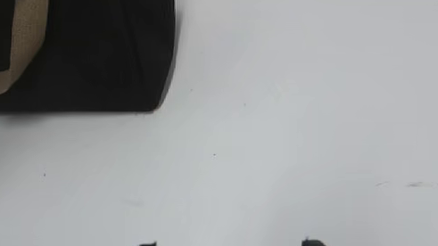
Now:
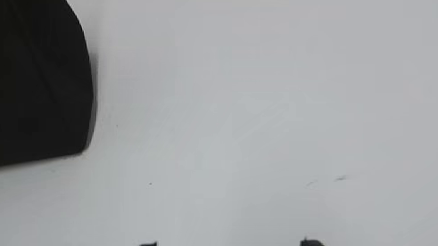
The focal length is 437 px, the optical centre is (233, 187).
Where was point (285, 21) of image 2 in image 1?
[384, 6]
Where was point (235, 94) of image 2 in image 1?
[317, 76]
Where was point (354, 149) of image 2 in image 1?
[434, 157]
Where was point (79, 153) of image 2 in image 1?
[151, 112]
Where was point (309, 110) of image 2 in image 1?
[393, 106]
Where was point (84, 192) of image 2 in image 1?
[149, 152]
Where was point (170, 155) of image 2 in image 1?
[239, 129]
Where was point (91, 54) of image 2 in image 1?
[177, 12]
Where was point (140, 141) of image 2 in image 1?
[211, 109]
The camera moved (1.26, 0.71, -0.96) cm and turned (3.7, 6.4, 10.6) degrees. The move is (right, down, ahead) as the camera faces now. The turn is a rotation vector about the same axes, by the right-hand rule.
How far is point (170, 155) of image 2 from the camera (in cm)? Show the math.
In image 1: (239, 129)
Lens distortion: small
With the camera's turn undone = (239, 129) rotated by (-3.7, -6.4, -10.6) degrees = (182, 162)
Shift in x = 182 − 170 = 12 px
Pixels from centre = 182 − 233 = -51 px
Depth = (focal length × move right − pixels from centre × move ahead) / shift = (437 × 1.26 − (-51) × (-0.96)) / 12 = (550.62 − 48.96) / 12 = 501.66 / 12 = 41.8 cm
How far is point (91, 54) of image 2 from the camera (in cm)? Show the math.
In image 1: (177, 12)
Lens distortion: small
With the camera's turn undone = (177, 12) rotated by (-3.7, -6.4, -10.6) degrees = (100, 58)
Shift in x = 100 − 91 = 9 px, too small to triangulate
Estimated depth ≈ 50.5 cm
